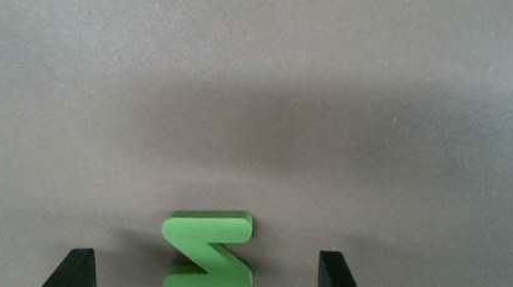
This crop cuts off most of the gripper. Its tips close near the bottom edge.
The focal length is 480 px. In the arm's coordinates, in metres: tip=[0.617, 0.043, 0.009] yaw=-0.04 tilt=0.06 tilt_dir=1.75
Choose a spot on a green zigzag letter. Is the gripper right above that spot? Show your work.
Green zigzag letter: pixel (216, 275)
Spot straight below the gripper: (207, 276)
Error right in the image ≈ 0.004 m
Error up in the image ≈ 0.000 m
Image right, in the arm's axes = (cos(yaw), sin(yaw)) = (cos(-0.04), sin(-0.04)) = (0.999, -0.040)
Image up, in the arm's axes = (-sin(yaw), cos(yaw)) = (0.040, 0.999)
Move = error right × image right + error up × image up = 0.004 × (0.999, -0.040) + 0.000 × (0.040, 0.999) = (0.004, 0.000) m
Goal = tip + move = (0.617, 0.043) + (0.004, 0.000) = (0.621, 0.043) m
Distance to move = √(0.004² + 0.000²) = 0.004 m
Lined up (within 0.02 m)? 0.004 < 0.02, so yes
